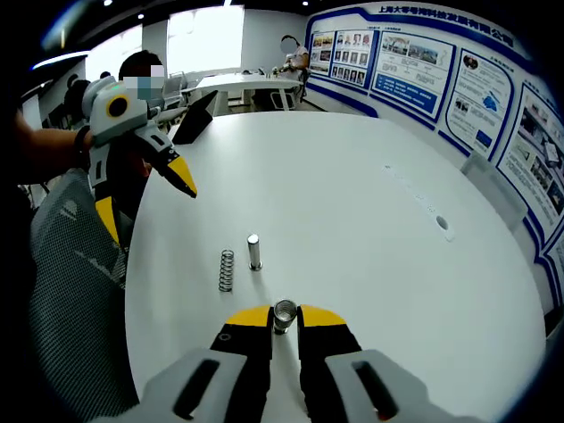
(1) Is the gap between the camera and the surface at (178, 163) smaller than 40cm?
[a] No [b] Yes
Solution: [b] Yes
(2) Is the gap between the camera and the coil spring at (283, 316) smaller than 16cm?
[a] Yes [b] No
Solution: [a] Yes
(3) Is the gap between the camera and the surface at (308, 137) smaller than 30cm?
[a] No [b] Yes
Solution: [a] No
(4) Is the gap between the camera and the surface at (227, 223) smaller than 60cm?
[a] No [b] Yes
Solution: [b] Yes
